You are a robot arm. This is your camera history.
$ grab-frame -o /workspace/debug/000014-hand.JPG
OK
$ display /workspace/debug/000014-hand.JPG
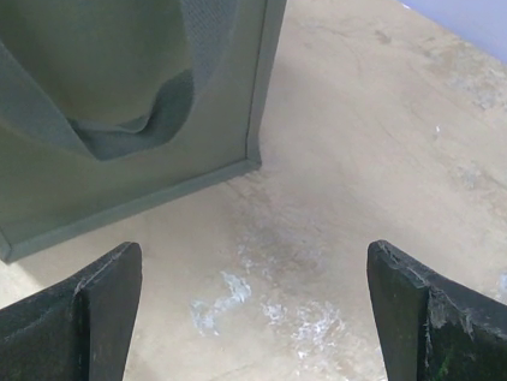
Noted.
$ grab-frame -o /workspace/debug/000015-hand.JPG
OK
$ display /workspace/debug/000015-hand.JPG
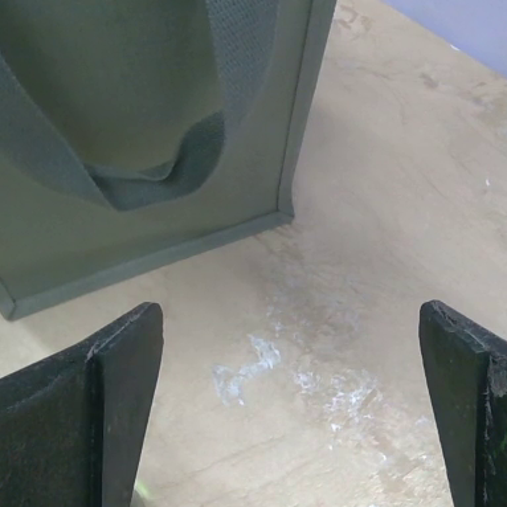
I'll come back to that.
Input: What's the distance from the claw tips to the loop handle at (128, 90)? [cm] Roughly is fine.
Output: 16 centimeters
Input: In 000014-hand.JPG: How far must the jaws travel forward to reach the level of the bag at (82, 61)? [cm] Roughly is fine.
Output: 13 centimeters
